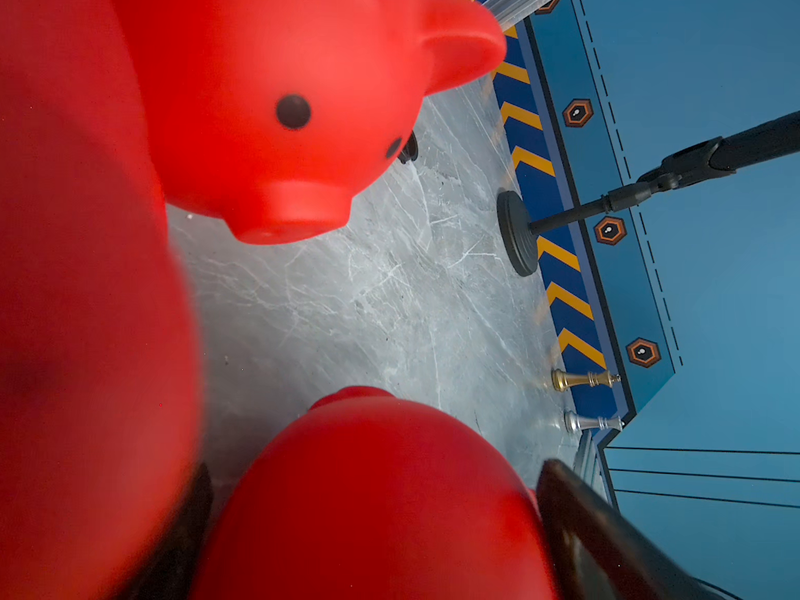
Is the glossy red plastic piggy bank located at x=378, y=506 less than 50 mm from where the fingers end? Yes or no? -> Yes
